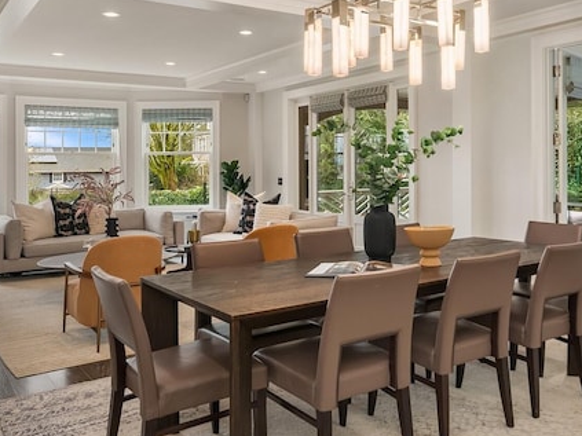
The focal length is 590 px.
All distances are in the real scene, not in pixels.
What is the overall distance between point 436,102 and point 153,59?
3.52 metres

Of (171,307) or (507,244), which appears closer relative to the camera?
(171,307)

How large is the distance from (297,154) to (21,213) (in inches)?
144

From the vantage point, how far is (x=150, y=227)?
7989mm

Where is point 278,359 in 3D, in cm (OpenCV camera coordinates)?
(-5, 58, 242)

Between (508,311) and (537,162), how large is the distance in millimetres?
2663

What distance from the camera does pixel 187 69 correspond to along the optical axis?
26.0 ft

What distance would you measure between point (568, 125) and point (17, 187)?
6936 mm

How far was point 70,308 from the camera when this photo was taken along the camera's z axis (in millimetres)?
4656

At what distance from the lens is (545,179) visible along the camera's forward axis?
16.3ft

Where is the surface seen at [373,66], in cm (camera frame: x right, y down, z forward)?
(98, -179, 681)

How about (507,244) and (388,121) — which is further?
(388,121)

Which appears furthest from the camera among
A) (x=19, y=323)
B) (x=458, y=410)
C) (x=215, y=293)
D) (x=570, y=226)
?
(x=19, y=323)

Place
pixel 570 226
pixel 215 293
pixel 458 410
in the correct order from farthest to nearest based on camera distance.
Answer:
1. pixel 570 226
2. pixel 458 410
3. pixel 215 293

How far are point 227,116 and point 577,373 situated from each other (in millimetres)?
6976

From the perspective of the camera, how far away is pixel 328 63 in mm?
6996

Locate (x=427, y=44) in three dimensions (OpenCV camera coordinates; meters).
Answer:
(1.37, -1.75, 5.76)

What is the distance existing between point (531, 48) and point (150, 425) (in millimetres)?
4430

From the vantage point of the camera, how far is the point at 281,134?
28.6 ft

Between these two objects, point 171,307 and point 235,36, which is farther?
point 235,36

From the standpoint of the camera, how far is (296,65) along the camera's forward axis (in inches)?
292

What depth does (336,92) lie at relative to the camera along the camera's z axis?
764cm

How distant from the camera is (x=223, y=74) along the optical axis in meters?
7.80
